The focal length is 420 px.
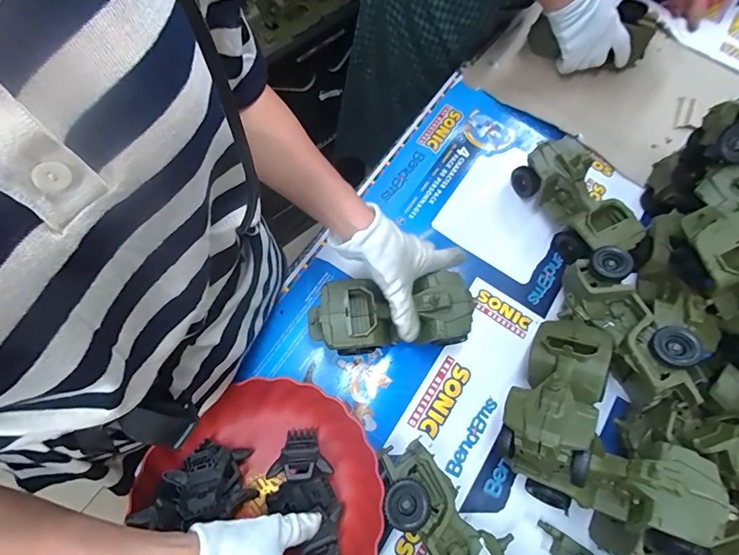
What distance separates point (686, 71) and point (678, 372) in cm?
56.2

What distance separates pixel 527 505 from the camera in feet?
1.535

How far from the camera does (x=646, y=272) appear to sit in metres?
0.542

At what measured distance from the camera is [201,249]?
0.265m

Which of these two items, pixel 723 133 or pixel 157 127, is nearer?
pixel 157 127

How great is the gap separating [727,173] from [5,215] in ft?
2.192

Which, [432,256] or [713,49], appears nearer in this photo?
[432,256]

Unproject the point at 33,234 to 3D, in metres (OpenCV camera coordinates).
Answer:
(-0.134, -0.017, 0.167)

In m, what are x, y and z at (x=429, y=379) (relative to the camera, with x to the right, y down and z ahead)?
(0.074, 0.126, 0.516)

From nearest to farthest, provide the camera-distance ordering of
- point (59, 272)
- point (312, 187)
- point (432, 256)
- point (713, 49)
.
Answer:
point (59, 272)
point (312, 187)
point (432, 256)
point (713, 49)

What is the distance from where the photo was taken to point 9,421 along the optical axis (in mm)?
263

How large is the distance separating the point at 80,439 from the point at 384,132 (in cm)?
80.1

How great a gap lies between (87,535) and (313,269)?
0.347 m

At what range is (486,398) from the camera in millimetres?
508

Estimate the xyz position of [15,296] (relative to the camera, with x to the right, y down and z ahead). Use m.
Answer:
(-0.144, 0.008, 0.170)

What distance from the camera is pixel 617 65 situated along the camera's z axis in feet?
2.247

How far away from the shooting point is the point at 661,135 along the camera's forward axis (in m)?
0.670

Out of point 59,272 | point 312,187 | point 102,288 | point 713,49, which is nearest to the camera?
point 59,272

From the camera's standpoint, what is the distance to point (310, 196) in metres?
0.408

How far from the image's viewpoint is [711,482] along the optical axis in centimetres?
36.2

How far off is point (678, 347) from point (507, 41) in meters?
0.556

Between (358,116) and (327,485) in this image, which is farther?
(358,116)

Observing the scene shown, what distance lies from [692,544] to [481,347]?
0.853 feet
